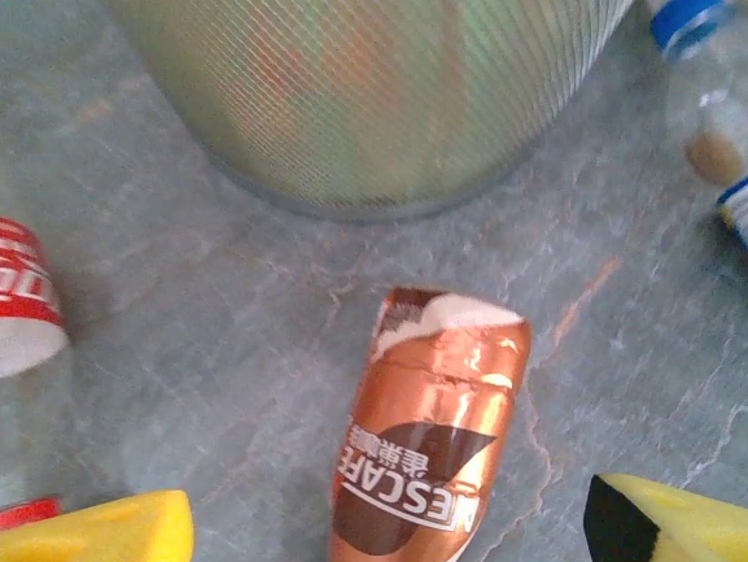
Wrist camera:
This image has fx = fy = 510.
Which direction, right or left, must x grow across the image so that the copper-brown Nescafe bottle @ column 425, row 454 gets a smaller x than the red-labelled cola bottle @ column 11, row 325?
Answer: left
If this photo were flipped top-to-bottom, would the copper-brown Nescafe bottle @ column 425, row 454 appear to the left or right of the red-labelled cola bottle @ column 11, row 325?
Answer: right
